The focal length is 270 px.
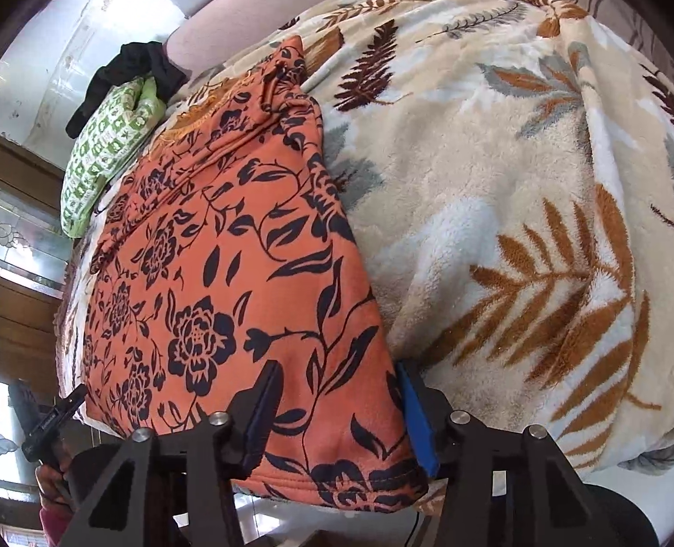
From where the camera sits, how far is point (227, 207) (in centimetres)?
21.7

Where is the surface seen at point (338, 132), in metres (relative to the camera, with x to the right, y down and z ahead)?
(0.001, -0.116, 0.204)

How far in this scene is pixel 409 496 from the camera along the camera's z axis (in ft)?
0.288

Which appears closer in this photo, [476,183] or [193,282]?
[476,183]

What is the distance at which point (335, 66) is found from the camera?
0.843 ft

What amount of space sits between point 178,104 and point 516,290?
753 millimetres

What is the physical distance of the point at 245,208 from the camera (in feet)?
0.670

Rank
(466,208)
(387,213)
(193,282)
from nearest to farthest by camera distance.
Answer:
(466,208), (387,213), (193,282)

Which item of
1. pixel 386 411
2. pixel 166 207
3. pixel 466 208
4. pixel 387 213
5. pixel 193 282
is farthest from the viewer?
pixel 166 207

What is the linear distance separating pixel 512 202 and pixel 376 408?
0.127 meters

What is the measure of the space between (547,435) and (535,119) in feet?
0.627

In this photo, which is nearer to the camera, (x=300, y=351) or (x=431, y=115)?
(x=300, y=351)

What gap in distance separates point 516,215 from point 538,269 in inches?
1.25

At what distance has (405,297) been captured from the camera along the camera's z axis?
0.132 m

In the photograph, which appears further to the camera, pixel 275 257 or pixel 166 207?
pixel 166 207

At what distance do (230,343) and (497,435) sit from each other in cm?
15.6

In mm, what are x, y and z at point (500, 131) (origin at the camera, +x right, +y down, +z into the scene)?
(107, -96, 140)

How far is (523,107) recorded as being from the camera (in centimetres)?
13.8

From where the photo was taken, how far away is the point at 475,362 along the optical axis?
11.2cm

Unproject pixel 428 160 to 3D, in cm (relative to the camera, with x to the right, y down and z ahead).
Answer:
(5.7, -7.2, 15.5)

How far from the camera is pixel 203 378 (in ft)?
0.533

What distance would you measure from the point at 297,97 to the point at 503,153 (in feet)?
0.634

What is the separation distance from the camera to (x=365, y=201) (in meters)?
0.163
